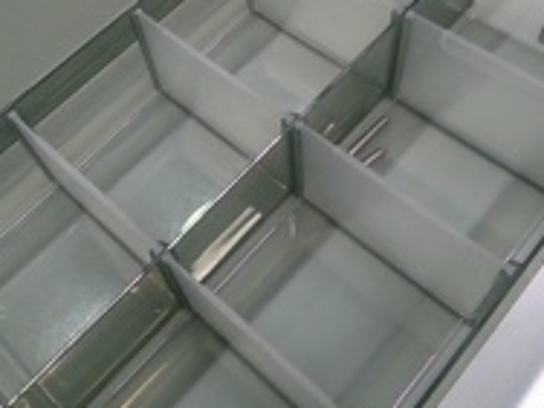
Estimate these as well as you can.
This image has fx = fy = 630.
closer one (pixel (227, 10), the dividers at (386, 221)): The dividers at (386, 221).
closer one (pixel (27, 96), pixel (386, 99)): Pixel (27, 96).
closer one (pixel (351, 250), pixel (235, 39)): Pixel (351, 250).
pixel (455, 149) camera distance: 0.203 m.
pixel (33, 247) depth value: 0.196 m.
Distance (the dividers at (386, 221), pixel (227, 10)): 0.113 m.
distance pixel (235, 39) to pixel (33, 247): 0.102 m.
